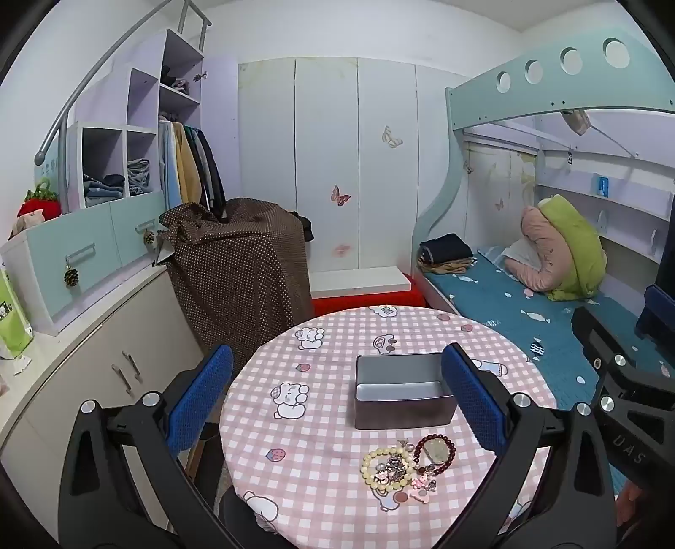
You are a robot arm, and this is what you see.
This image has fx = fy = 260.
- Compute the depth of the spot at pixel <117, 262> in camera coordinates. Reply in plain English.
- About 66.1 centimeters from the camera.
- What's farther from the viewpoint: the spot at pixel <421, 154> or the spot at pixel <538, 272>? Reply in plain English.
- the spot at pixel <421, 154>
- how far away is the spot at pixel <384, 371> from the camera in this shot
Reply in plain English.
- I'd estimate 38.9 centimeters.
